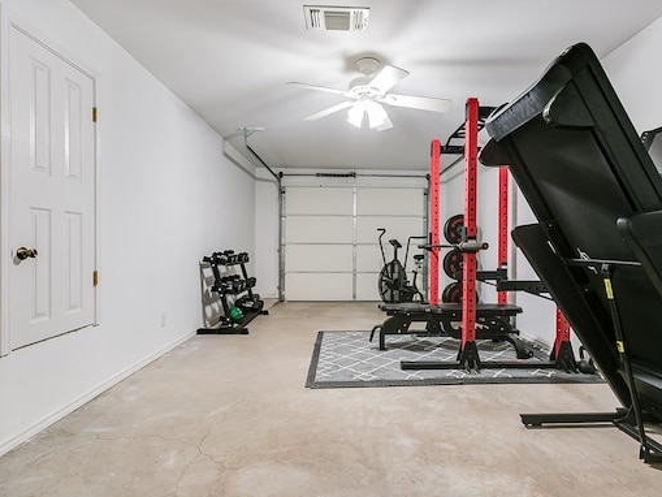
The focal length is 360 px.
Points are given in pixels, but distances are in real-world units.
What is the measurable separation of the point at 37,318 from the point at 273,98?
2.93m

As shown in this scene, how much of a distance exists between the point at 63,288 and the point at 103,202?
0.73 m

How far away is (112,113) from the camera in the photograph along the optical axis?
3.01 m

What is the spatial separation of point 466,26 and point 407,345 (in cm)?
317

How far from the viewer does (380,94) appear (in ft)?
10.7

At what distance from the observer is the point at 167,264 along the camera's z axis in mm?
3983

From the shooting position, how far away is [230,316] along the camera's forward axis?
490cm

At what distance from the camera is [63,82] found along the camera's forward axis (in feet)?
8.08

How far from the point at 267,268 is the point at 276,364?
14.6ft

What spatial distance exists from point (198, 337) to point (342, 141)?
3476 millimetres

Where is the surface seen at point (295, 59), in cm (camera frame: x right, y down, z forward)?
(-29, -167, 315)

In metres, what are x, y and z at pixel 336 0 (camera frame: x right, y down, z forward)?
(0.04, -1.66, 2.37)

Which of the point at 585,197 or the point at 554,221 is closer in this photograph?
the point at 585,197

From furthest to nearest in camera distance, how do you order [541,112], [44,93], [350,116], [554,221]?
[350,116] > [44,93] > [554,221] > [541,112]

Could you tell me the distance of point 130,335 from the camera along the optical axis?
330 cm

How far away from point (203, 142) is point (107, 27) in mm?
2070

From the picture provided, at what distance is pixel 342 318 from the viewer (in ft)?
19.2

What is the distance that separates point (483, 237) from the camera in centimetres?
554

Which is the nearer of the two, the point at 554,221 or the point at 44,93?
the point at 554,221

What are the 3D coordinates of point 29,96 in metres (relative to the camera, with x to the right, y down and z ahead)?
(-1.72, -0.87, 2.20)

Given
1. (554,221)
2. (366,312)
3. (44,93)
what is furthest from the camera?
(366,312)

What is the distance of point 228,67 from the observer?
337 cm

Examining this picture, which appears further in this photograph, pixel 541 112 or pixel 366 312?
pixel 366 312
